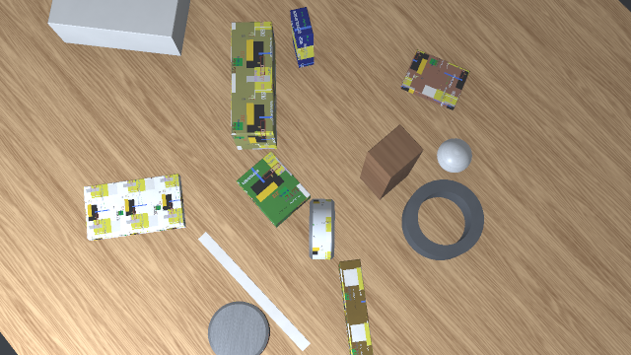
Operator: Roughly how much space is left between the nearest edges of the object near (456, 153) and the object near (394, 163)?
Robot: 4.5 cm.
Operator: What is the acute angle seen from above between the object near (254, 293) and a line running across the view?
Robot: 46 deg.
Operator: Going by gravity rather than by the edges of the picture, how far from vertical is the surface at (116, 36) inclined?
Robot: 0 deg.
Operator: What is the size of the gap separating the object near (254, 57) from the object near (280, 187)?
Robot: 0.9 cm.
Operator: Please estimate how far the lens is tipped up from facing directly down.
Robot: 12 deg.
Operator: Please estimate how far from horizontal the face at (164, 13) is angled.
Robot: 0 deg.
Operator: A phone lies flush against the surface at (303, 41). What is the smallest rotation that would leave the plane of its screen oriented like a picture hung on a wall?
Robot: 0 deg.
